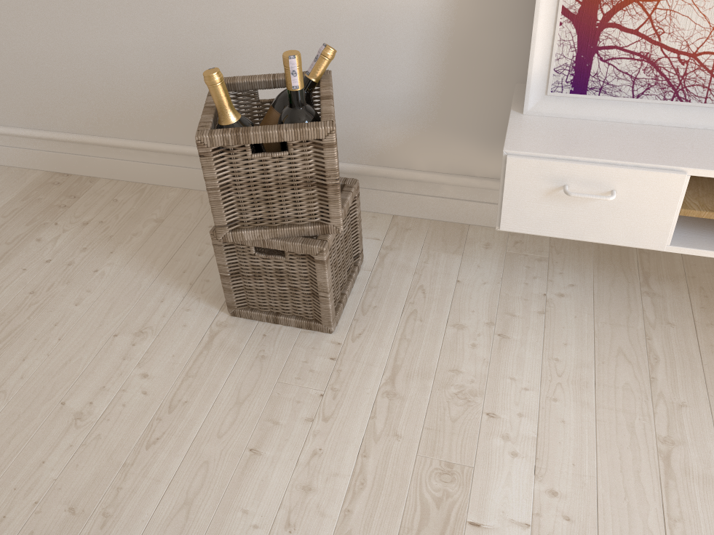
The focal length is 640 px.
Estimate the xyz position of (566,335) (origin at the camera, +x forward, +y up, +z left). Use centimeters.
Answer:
(151, -16, -49)

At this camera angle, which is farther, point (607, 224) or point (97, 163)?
point (97, 163)

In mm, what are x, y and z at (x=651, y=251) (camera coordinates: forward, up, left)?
(1718, 44, -786)

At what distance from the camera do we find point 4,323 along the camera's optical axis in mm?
1640

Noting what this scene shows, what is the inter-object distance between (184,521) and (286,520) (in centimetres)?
19

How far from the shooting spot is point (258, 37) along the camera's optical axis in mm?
1648

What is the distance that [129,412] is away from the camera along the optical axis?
1.42 m

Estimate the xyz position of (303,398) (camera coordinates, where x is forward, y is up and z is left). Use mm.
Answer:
(1419, -281, 114)

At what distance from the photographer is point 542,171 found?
1304mm

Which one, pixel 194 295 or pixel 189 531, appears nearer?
pixel 189 531

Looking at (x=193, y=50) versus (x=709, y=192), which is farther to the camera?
(x=193, y=50)

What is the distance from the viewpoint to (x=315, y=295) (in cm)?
149

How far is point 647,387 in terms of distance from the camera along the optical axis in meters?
1.39

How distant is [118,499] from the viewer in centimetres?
127

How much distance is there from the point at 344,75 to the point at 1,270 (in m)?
1.10

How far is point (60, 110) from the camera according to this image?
201cm

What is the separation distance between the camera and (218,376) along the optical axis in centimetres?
148

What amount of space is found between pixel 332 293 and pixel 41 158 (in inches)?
50.8

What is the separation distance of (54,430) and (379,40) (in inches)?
45.5

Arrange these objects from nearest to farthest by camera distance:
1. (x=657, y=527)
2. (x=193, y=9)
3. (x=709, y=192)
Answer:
(x=657, y=527) → (x=709, y=192) → (x=193, y=9)

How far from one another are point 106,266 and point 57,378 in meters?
0.39

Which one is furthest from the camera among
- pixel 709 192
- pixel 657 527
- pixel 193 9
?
pixel 193 9

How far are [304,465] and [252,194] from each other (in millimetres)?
556
